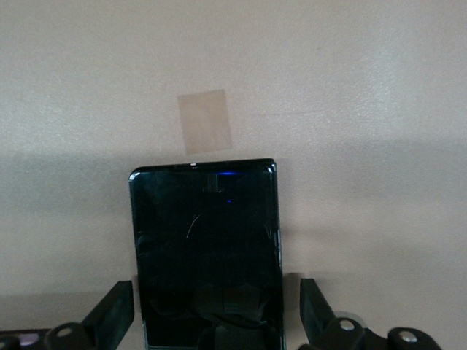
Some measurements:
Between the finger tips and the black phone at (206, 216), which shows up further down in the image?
the finger tips
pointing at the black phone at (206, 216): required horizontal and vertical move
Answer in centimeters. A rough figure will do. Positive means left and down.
(0, -5)
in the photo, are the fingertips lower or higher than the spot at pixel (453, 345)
higher
